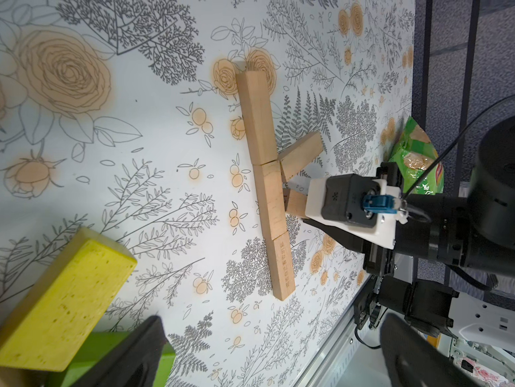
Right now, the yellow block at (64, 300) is 10.2 cm from the gripper tips.
